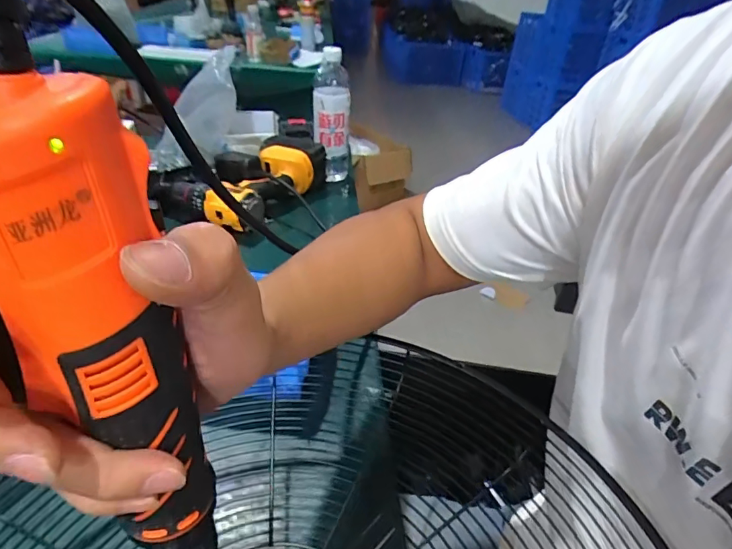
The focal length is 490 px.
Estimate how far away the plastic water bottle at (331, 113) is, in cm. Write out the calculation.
Edges: (331, 45), (331, 182)
Physical size ≈ 24.2 cm
Size in pixels = 182 - 45 = 137 px
Depth = focal length * physical size / size in pixels = 490 * 24.2 / 137 = 86.6 cm
